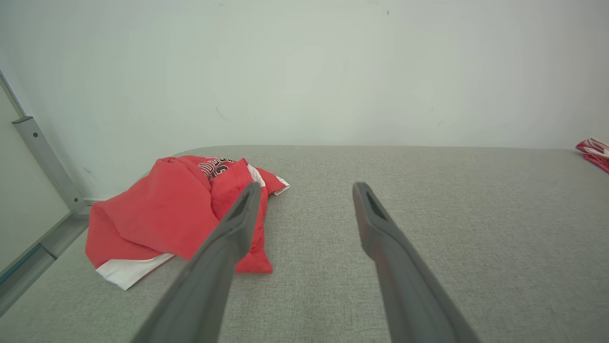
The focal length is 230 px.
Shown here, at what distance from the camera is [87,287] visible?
0.684ft

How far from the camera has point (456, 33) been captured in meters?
0.48

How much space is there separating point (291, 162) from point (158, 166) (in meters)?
0.19

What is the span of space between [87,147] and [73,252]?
0.54 m

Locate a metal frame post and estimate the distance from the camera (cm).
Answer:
(43,157), 57.4 cm

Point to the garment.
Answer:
(162, 215)

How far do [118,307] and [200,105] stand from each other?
18.64 inches

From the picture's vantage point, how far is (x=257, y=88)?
0.55 meters

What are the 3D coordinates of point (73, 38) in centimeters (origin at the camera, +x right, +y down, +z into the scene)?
(-51.6, -28.5, 49.5)

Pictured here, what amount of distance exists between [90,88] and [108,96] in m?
0.05

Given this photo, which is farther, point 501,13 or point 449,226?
point 501,13

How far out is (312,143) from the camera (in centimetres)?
61.4

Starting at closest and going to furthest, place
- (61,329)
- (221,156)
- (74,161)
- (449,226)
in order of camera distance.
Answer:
(61,329) < (449,226) < (221,156) < (74,161)

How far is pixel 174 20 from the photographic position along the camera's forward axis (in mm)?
481

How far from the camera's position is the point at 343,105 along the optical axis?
56.4 centimetres

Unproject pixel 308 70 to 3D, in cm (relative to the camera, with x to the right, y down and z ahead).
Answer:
(1.2, -21.3, 52.7)

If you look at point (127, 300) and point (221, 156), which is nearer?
point (127, 300)

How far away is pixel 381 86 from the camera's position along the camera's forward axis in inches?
21.32

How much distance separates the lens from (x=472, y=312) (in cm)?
17.9
